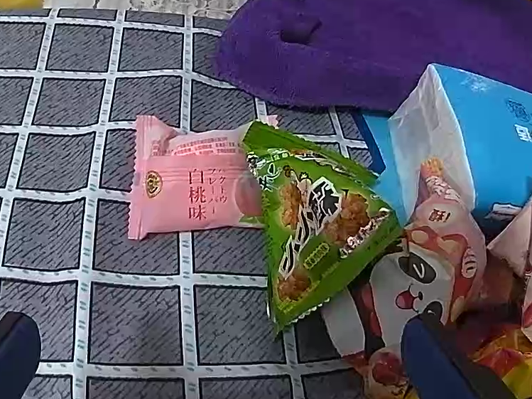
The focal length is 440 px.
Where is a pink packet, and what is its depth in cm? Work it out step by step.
Pixel: (195, 181)
Opposite edges: (134, 177), (258, 186)
Apparent size = √((258 − 134)² + (186 − 177)²) = 124 px
Real size ≈ 5.4 cm
Depth = focal length × real size ÷ apparent size = 440 × 5.4 ÷ 124 = 19.2 cm
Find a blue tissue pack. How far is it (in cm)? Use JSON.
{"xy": [491, 132], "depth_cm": 17.4}
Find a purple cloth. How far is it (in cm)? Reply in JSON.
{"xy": [349, 20], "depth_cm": 29.9}
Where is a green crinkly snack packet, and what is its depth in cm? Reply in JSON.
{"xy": [326, 222], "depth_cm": 15.2}
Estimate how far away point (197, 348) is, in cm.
16.2
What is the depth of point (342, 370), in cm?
16.6
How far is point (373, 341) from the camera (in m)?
0.14
